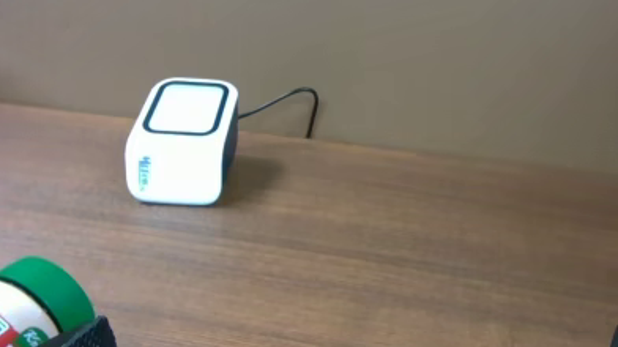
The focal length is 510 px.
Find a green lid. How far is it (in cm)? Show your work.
Position in the image: (35, 273)
Edges: (38, 302), (62, 269)
Size in the image = √((62 - 38)² + (302 - 269)²) = 41 px
True size ≈ 2.2 cm
Distance = focal length · true size / size in the image = 510 · 2.2 / 41 = 27.4 cm
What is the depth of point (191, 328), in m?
0.35
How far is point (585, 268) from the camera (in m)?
0.44
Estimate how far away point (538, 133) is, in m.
0.61
